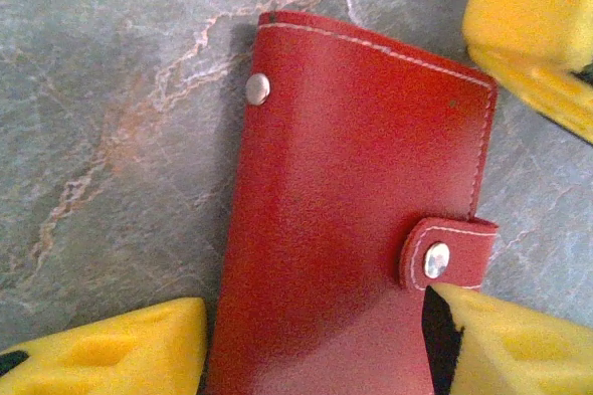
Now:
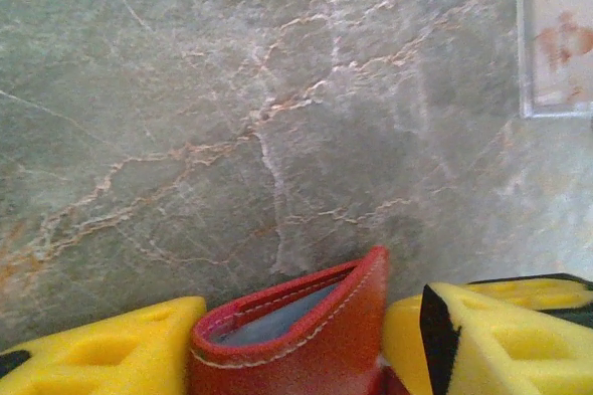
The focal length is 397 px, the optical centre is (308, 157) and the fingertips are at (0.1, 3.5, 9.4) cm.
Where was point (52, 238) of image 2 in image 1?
[166, 91]
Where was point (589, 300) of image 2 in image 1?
out of view
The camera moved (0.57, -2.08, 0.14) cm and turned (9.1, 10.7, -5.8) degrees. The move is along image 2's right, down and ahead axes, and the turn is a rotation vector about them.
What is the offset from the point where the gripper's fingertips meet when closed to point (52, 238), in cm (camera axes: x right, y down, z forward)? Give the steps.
Match in image 1: (166, 91)
Lens distortion: small
With the camera's turn undone = (166, 91) rotated by (-9.1, -10.7, 5.8) degrees = (84, 133)
Shift in y = 133 − 238 = -105 px
Pixels from centre = 133 − 157 = -24 px
Depth = (focal length × move down − pixels from centre × move ahead) / shift = (397 × (-2.08) − (-24) × 0.14) / (-105) = (-825.76 − (-3.36)) / (-105) = -822.4 / (-105) = 7.8 cm
Right of the camera = (x − centre x) × depth / focal length = (52 − 308) × 7.8 / 397 = -5.0 cm
Down from the camera = (y − centre y) × depth / focal length = (238 − 157) × 7.8 / 397 = 1.6 cm
Offset = (right, down, depth) − fingertips = (-5.0, 1.6, 7.8) − (0.1, 3.5, 9.4) = (-5.1, -1.9, -1.6) cm
Is that point where the fingertips would close? no
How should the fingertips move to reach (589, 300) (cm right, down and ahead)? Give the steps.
Match in image 1: out of view, so can't triangulate
Estimated depth ≈ 11.3 cm
Right of the camera = (x − centre x) × depth / focal length = (589 − 308) × 11.3 / 397 = 8.0 cm
Down from the camera = (y − centre y) × depth / focal length = (300 − 157) × 11.3 / 397 = 4.1 cm
Offset = (right, down, depth) − fingertips = (8.0, 4.1, 11.3) − (0.1, 3.5, 9.4) = (7.9, 0.6, 1.9) cm
Is that point where the fingertips would close? no
